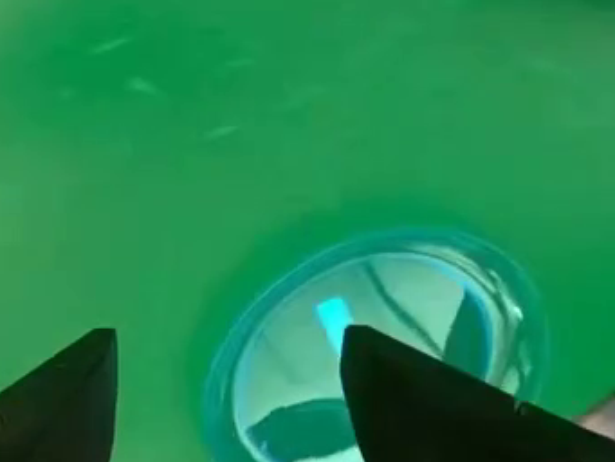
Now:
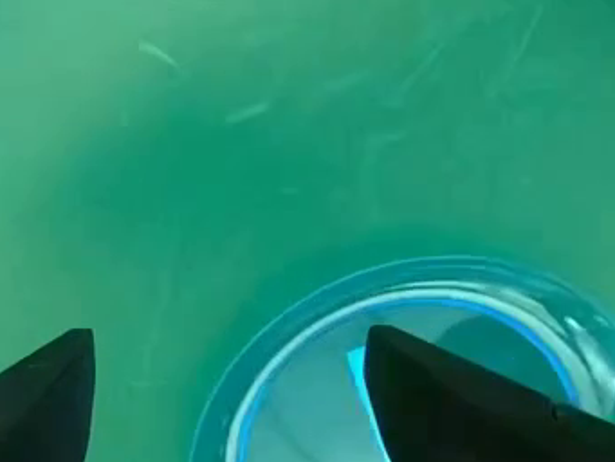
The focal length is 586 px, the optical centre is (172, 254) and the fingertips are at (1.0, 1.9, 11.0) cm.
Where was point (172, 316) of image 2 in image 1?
[171, 296]
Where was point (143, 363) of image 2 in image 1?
[152, 332]
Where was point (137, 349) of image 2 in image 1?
[146, 323]
